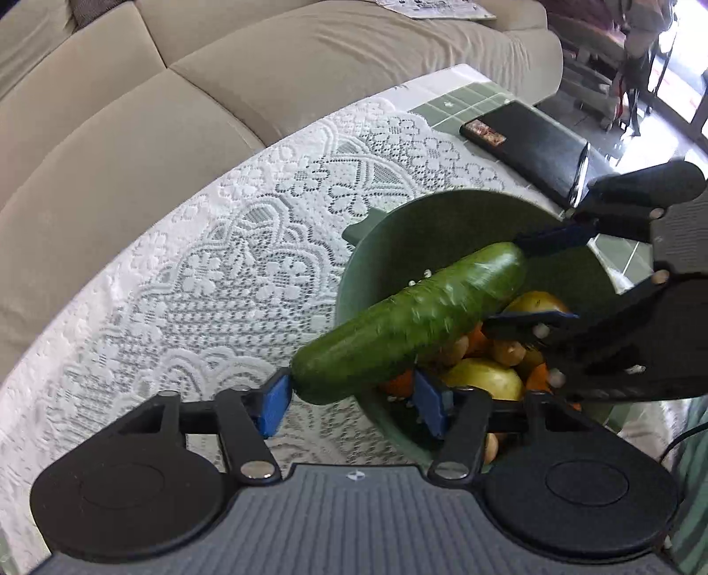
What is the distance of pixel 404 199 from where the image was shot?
0.335 metres

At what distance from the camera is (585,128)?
1.007 metres

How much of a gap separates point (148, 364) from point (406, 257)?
262mm

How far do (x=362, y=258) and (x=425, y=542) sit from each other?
0.594 ft

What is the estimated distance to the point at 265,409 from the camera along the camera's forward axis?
103mm

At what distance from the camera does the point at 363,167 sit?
1.186 feet

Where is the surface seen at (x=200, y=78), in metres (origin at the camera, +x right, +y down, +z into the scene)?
(-0.346, -0.485, 0.562)

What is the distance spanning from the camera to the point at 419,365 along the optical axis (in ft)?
0.479

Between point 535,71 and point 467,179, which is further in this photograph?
point 535,71

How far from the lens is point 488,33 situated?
23.54 inches

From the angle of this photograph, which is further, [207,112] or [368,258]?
[207,112]

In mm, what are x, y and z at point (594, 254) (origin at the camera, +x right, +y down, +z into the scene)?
(177, -31, 196)

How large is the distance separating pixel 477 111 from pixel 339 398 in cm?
45.4

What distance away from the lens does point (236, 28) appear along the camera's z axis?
729mm

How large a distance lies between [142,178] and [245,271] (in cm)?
29.6

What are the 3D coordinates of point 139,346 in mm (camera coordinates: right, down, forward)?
(-220, 52, 282)

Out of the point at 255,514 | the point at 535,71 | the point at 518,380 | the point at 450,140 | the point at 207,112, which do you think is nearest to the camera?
the point at 255,514

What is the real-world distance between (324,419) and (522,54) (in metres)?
0.974

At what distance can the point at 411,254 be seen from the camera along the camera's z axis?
0.251 m

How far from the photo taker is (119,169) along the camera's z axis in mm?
434

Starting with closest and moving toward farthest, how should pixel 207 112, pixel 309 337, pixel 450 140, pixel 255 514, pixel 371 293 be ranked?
pixel 255 514 < pixel 371 293 < pixel 309 337 < pixel 450 140 < pixel 207 112

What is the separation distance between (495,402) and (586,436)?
0.036 meters

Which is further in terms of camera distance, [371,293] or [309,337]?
[309,337]
